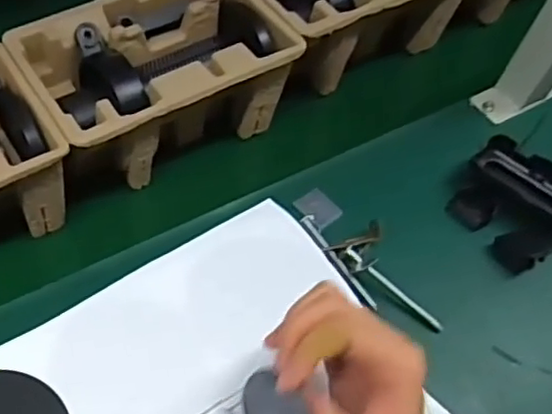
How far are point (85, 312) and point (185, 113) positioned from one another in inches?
10.20

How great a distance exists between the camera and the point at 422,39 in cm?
72.9

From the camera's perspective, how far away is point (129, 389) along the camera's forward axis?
14.74 inches

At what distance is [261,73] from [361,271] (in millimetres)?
188

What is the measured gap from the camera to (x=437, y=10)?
699 mm

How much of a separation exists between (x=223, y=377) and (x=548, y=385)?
28.6 cm

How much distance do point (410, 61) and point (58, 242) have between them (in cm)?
42.1

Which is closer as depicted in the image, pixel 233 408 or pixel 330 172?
pixel 233 408

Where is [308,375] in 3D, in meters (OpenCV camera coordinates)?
(0.015, 0.083, 0.313)

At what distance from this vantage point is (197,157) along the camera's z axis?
64.2 centimetres

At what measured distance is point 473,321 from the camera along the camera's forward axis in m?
0.555

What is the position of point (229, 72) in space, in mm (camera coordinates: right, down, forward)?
(-42, -109, 542)

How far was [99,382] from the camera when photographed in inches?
14.64

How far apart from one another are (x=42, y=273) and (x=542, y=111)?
51.4 centimetres

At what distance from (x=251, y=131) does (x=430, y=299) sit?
0.229 metres

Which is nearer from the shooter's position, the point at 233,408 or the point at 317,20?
the point at 233,408

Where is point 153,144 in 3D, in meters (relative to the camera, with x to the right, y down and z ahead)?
(-0.108, -0.053, 0.549)

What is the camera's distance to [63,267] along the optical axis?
0.586m

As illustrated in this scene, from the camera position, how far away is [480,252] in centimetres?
59.7

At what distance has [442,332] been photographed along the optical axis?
1.784ft
